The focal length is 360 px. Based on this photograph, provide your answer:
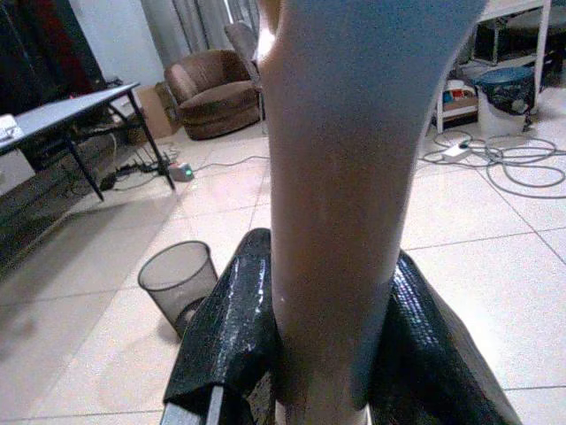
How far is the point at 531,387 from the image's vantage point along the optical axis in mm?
784

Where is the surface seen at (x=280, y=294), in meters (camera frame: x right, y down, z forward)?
(-0.001, 0.013, 0.058)

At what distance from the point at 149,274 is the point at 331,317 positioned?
1139 mm

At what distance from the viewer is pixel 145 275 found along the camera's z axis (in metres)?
1.087

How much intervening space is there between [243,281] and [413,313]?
29 millimetres

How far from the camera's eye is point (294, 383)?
0.066m

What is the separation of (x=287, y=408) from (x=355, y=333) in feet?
0.086

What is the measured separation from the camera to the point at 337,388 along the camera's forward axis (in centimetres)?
6.4

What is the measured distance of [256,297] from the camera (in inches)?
2.43

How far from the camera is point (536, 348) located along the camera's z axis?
842mm

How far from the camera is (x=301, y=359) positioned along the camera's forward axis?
62 millimetres

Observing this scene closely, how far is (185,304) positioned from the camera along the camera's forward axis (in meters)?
1.030

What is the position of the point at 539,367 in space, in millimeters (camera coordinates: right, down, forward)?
(575, 348, 810)

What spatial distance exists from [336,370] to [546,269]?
1192 mm

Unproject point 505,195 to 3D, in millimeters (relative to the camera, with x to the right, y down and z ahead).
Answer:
(804, -64, 1307)

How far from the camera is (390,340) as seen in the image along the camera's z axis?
0.061 m
